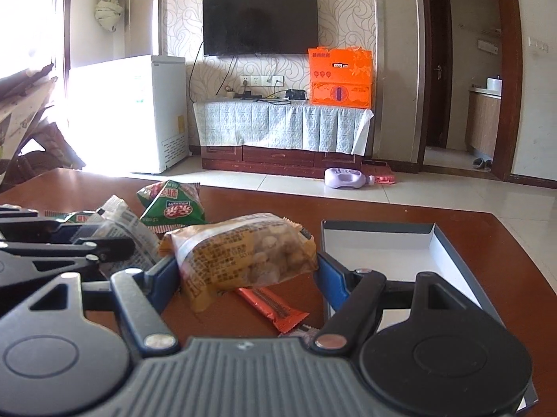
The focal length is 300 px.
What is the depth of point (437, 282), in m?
0.073
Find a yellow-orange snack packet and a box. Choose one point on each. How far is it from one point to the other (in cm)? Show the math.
Yellow-orange snack packet: at (253, 250), depth ≈ 11.4 cm
Box: at (341, 74), depth ≈ 167.9 cm
Gap across the image ≈ 93.5 cm
Depth gap = 167.9 - 11.4 = 156.5 cm
Straight-line distance = √(gap across the image² + depth gap²) = √(93.5² + 156.5²) = 182.3 cm
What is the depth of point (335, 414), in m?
0.040
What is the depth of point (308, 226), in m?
0.451
